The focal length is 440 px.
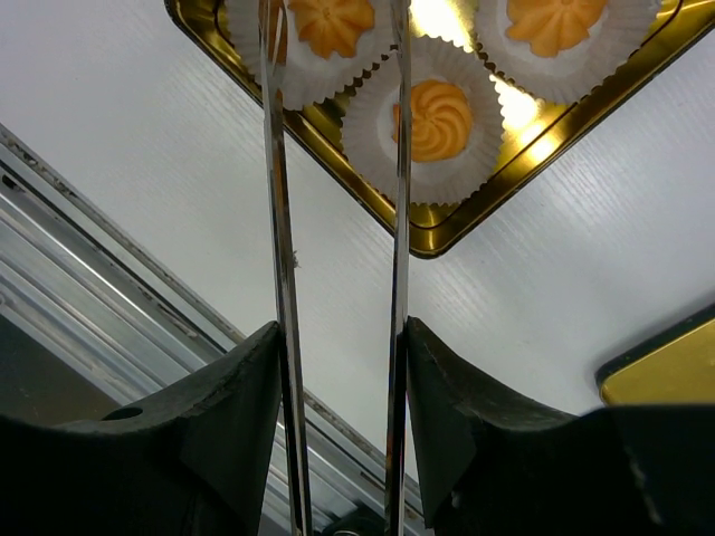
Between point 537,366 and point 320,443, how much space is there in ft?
0.568

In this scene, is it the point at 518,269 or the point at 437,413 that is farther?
the point at 518,269

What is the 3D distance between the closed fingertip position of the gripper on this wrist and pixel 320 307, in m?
0.147

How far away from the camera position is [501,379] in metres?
0.298

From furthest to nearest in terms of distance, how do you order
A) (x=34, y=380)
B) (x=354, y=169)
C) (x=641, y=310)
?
(x=34, y=380), (x=641, y=310), (x=354, y=169)

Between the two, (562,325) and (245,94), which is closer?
(245,94)

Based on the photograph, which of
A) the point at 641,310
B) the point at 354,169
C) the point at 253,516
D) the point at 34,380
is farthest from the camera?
the point at 34,380

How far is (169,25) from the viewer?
236 millimetres

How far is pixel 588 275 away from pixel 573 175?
0.061 metres

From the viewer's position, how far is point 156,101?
0.254 meters

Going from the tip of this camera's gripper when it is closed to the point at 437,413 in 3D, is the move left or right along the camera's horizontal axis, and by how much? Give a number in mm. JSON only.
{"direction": "right", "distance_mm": 21}

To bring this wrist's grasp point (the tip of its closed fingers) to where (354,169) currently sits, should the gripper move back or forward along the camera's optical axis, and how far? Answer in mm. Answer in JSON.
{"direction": "forward", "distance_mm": 71}

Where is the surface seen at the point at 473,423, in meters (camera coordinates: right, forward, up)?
(0.016, 0.062, -0.022)

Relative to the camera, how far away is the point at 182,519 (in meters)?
0.068

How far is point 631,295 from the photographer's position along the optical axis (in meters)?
0.262

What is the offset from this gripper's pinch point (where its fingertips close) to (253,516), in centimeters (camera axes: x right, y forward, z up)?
(-2.0, -4.6, -3.9)

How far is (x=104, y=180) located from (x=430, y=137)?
206 millimetres

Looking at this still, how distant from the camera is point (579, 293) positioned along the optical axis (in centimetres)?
26.6

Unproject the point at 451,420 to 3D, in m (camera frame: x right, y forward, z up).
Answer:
(0.016, 0.074, -0.025)

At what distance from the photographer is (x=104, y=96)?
25.6 cm

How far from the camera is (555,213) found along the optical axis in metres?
0.249

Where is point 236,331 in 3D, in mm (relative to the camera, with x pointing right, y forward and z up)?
(-87, 311, -42)

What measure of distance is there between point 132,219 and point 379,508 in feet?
0.982

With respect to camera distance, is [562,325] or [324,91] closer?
[324,91]

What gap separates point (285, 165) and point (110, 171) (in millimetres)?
116

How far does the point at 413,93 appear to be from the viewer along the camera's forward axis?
218 mm

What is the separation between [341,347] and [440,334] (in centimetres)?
6.9
